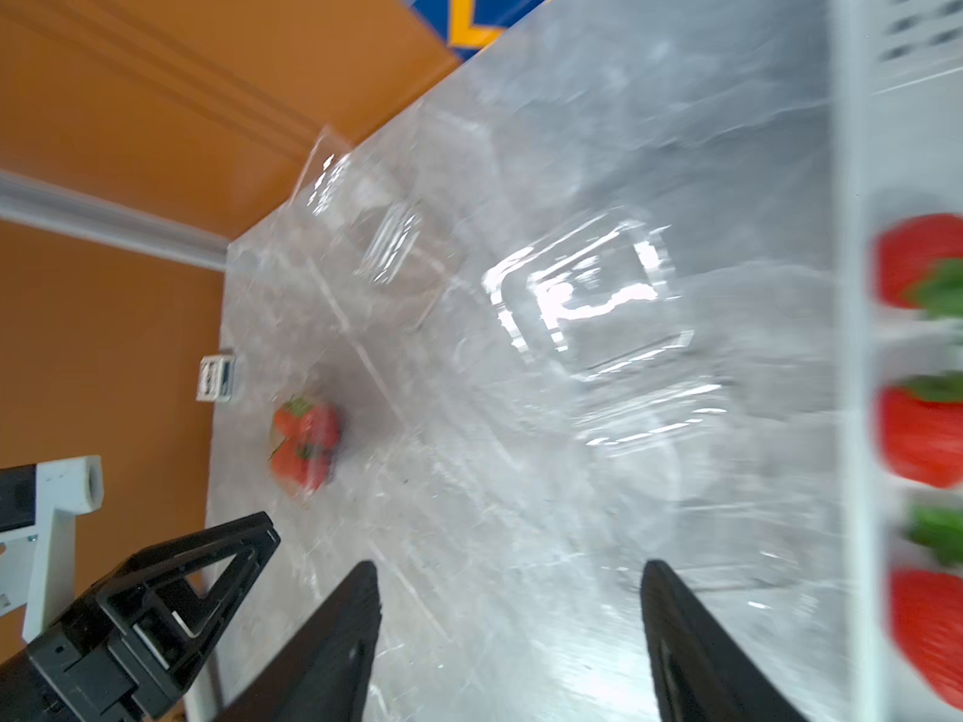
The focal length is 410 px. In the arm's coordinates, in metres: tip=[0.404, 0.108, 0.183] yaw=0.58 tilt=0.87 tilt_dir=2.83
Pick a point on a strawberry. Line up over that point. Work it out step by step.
Strawberry: at (941, 422)
Going straight down, the gripper lands at: (691, 493)
Offset right in the picture ≈ 0.098 m
Offset up in the picture ≈ 0.036 m
Picture right, in the arm's axes = (cos(yaw), sin(yaw)) = (cos(0.58), sin(0.58)) = (0.836, 0.548)
Picture up, in the arm's axes = (-sin(yaw), cos(yaw)) = (-0.548, 0.836)
Move = offset right × picture right + offset up × picture up = 0.098 × (0.836, 0.548) + 0.036 × (-0.548, 0.836) = (0.062, 0.084) m
Target = tip + move = (0.404, 0.108) + (0.062, 0.084) = (0.466, 0.192) m
Length of the move = √(0.062² + 0.084²) = 0.104 m
Lined up before the move (within 0.02 m)? 0.104 ≥ 0.02, so no
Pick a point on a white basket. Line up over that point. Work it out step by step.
White basket: at (950, 136)
Going straight down, the gripper lands at: (691, 493)
Offset right in the picture ≈ 0.120 m
Offset up in the picture ≈ 0.154 m
Picture right, in the arm's axes = (cos(yaw), sin(yaw)) = (cos(0.58), sin(0.58)) = (0.836, 0.548)
Picture up, in the arm's axes = (-sin(yaw), cos(yaw)) = (-0.548, 0.836)
Move = offset right × picture right + offset up × picture up = 0.120 × (0.836, 0.548) + 0.154 × (-0.548, 0.836) = (0.016, 0.195) m
Target = tip + move = (0.404, 0.108) + (0.016, 0.195) = (0.420, 0.303) m
Length of the move = √(0.016² + 0.195²) = 0.196 m
Lined up before the move (within 0.02 m)? 0.196 ≥ 0.02, so no
